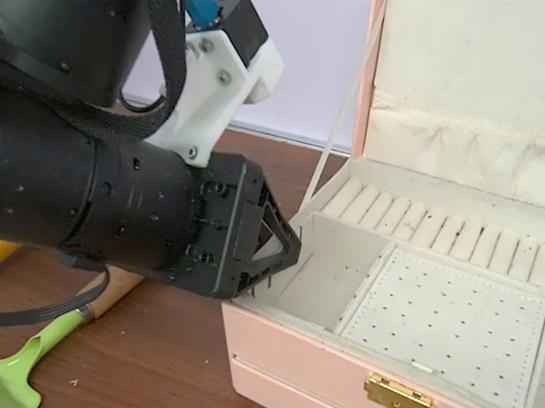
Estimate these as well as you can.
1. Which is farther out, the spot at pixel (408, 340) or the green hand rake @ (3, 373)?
green hand rake @ (3, 373)
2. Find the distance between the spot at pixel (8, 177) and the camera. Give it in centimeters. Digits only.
20.4
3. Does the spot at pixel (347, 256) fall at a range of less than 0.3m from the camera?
No
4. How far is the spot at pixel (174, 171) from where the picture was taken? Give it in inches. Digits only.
9.9
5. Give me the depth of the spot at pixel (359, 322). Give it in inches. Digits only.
12.2
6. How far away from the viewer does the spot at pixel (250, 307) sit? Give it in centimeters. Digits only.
31.0
